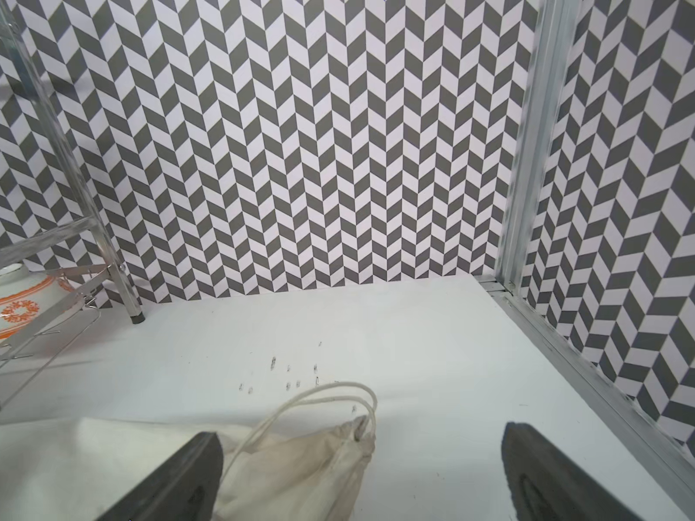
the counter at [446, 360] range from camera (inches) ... 13
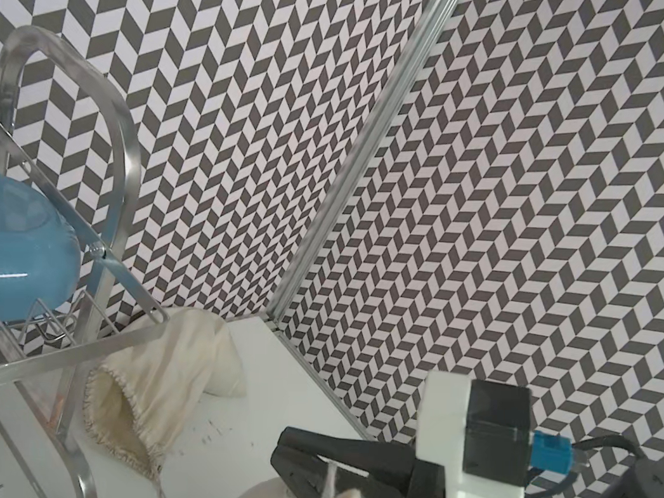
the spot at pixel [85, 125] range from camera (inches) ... 17
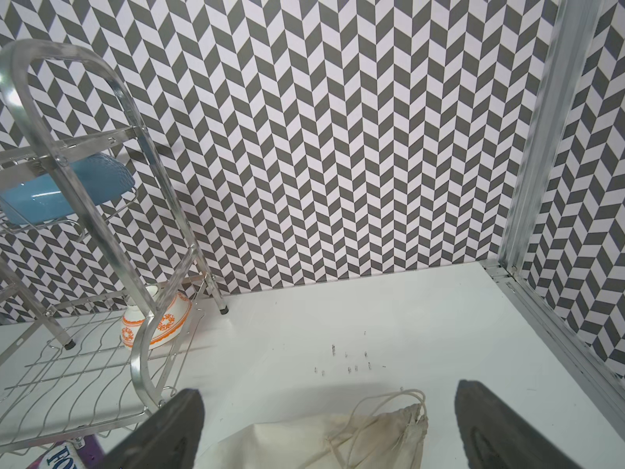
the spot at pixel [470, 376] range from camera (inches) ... 14
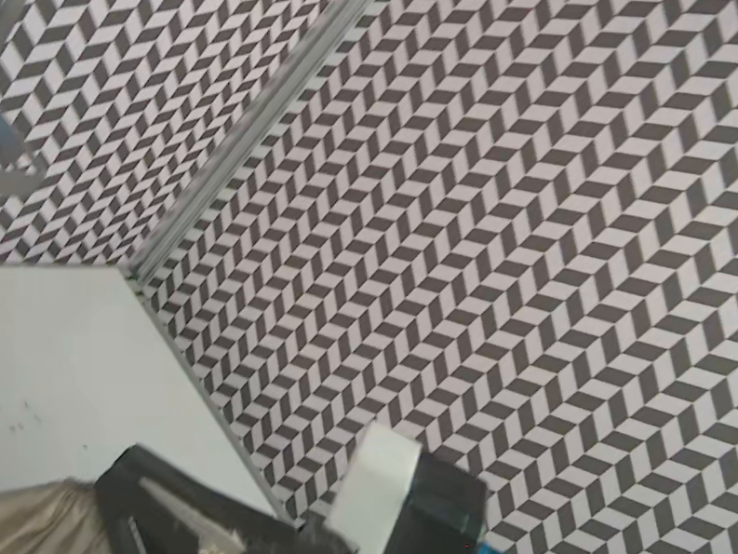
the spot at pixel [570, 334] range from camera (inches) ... 30
